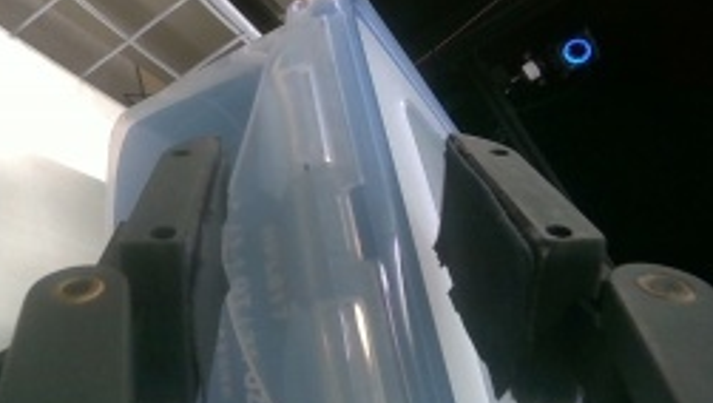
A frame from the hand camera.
[INFO] depth reading for the container at 311,234: 0.1 m
[INFO] measured depth of the spot at pixel 515,26: 1.3 m
[INFO] proximity winner the spot at pixel 137,313 vs the spot at pixel 606,12: The spot at pixel 137,313
[INFO] distance camera to the spot at pixel 472,55: 1.3 m
[INFO] the spot at pixel 472,55 to the spot at pixel 606,12 straight line: 0.3 m
